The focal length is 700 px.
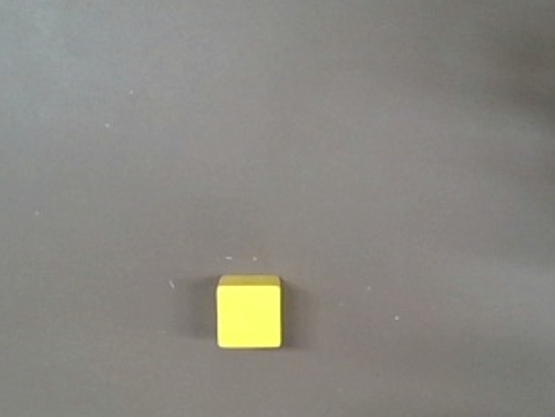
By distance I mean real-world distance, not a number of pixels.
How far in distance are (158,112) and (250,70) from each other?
0.083m

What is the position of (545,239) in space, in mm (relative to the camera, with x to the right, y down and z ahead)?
(224, 26, 579)

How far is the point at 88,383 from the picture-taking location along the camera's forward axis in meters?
0.599

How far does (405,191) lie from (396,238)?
4.0cm

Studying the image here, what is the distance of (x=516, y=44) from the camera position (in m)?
0.566

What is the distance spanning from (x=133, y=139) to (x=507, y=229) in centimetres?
32.0

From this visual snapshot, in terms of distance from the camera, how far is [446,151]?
22.64 inches

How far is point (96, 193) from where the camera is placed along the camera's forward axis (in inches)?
23.02

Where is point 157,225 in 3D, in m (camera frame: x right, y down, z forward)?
(-0.101, 0.014, 0.586)

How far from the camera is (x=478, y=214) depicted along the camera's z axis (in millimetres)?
579

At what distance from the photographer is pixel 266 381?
23.45 inches

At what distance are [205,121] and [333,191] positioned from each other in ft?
0.395

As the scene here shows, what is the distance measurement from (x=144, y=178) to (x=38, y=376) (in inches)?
7.74

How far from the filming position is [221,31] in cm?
57.1

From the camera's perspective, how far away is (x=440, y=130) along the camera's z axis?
0.574 metres

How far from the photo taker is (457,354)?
0.590m

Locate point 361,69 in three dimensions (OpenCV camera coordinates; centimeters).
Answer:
(6.9, -11.4, 57.1)

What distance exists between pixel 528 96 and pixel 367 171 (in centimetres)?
14.6
